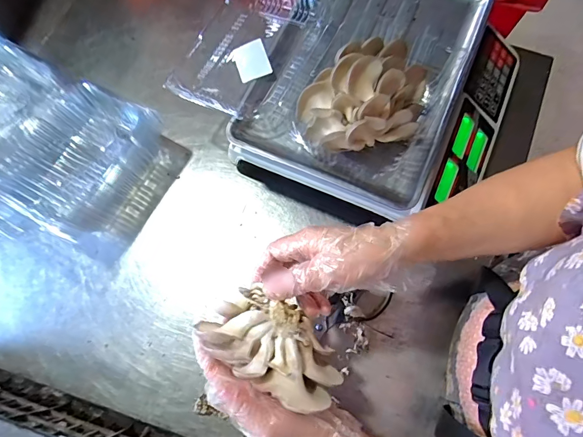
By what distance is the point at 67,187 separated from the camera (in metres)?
0.55

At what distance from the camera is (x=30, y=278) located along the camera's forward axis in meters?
0.55

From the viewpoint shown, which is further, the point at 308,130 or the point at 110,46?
the point at 110,46

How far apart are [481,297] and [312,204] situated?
0.787ft

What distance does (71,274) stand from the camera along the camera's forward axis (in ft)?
1.78

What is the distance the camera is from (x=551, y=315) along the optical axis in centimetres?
24.0

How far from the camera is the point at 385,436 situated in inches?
18.64

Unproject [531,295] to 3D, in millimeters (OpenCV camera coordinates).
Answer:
(171, 55, 277)

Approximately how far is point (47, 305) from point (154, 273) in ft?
0.50

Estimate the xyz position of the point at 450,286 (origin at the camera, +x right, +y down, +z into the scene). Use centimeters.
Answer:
(21.7, 9.3, 53.0)

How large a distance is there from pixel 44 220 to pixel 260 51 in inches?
14.48

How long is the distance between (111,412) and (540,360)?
48.1 centimetres

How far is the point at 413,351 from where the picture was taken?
49.7 cm

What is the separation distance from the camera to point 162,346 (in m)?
0.51

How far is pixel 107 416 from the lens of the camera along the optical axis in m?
0.48

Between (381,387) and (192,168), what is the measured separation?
39.6 centimetres

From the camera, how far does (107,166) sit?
0.56 meters

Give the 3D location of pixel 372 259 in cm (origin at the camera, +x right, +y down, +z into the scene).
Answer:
(6.6, 3.3, 31.6)

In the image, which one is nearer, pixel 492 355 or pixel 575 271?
pixel 575 271

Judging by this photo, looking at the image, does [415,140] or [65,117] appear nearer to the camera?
[415,140]

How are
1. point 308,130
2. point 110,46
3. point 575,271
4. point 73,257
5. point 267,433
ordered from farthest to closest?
point 110,46, point 73,257, point 308,130, point 267,433, point 575,271

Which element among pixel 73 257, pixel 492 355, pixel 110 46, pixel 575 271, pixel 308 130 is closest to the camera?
pixel 575 271

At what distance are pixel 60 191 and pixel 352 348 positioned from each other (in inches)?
17.64
